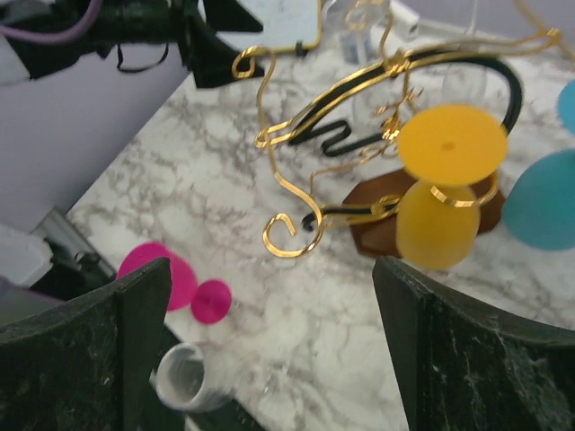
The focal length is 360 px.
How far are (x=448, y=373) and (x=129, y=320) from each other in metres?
0.089

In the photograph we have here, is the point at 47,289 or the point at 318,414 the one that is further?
the point at 47,289

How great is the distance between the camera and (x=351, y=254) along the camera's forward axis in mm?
533

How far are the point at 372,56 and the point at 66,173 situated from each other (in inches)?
27.96

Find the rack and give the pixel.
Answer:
(299, 191)

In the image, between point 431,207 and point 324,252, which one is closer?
point 431,207

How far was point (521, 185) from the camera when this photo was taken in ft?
1.107

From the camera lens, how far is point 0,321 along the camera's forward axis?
2.316 feet

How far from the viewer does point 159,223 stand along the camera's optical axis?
0.685 m

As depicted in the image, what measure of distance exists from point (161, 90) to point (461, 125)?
0.792m

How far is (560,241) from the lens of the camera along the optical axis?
0.332m

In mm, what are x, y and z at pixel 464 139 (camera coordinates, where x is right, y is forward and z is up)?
(129, 259, 57)

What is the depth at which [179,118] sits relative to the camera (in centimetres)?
80.0

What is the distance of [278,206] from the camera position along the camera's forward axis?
612 mm

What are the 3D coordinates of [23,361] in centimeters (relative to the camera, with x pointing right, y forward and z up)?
(-4.8, 6.3, -2.6)

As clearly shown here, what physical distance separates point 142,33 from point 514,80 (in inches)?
15.14

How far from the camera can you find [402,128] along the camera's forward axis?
0.910 ft

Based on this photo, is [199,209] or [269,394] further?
[199,209]
